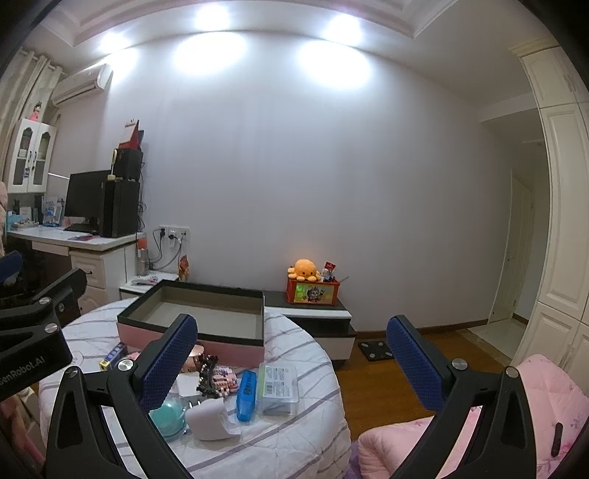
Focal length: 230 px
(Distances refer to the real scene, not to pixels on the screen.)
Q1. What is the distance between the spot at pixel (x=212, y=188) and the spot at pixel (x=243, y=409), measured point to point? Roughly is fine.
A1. I get 146 centimetres.

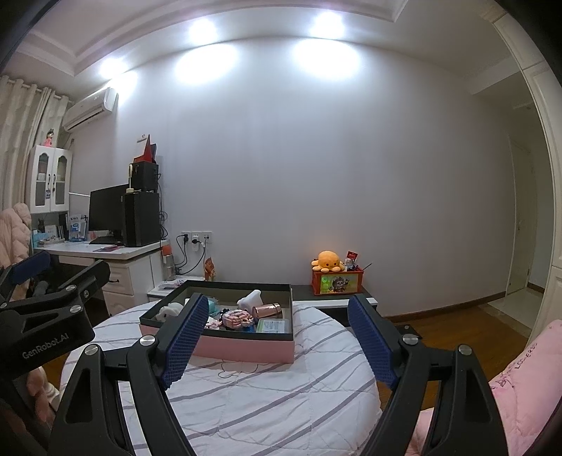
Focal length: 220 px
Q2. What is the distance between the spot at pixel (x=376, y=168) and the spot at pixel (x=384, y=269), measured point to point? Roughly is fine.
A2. I get 79 centimetres.

